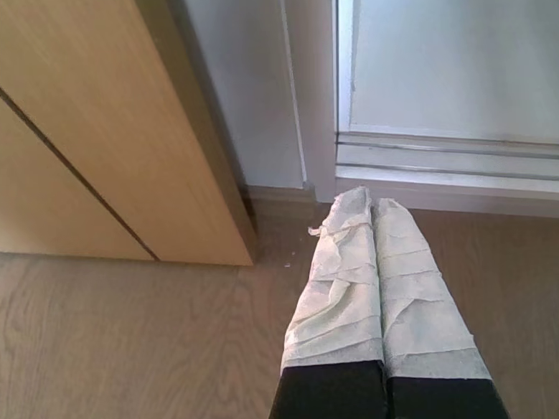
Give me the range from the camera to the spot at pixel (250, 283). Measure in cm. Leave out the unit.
74
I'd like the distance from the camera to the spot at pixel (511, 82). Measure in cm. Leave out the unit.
80
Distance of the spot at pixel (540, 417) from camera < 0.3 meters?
No
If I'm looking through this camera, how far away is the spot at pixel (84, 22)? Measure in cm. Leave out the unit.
33
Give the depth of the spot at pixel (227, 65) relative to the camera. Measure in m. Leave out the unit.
0.51
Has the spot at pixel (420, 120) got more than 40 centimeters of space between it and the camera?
Yes
